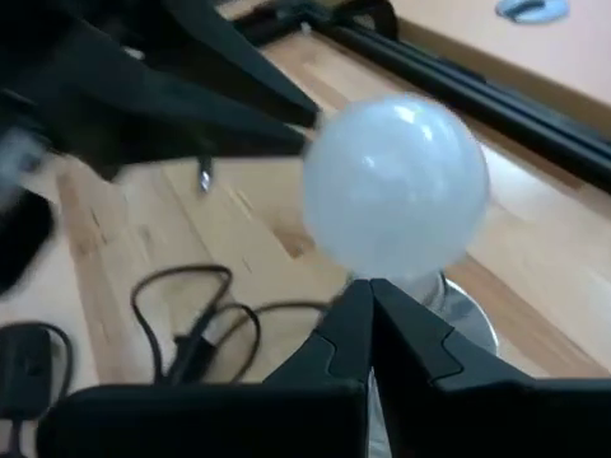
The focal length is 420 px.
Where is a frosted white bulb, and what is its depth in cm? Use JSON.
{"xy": [396, 172], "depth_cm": 10.3}
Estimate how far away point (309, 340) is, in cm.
7.3
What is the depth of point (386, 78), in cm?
42.0
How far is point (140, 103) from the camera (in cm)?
12.6
